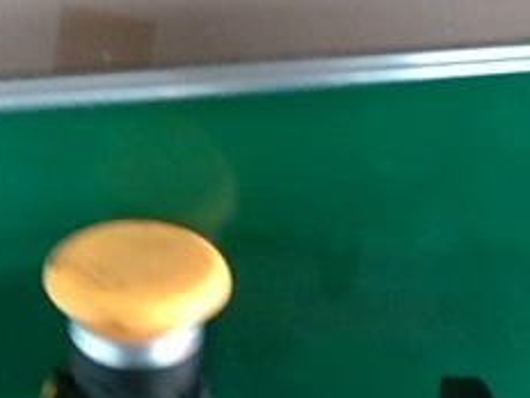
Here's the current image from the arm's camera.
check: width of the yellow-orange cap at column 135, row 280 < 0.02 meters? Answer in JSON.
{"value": false}
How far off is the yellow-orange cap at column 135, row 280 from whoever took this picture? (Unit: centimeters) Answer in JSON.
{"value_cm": 17.8}
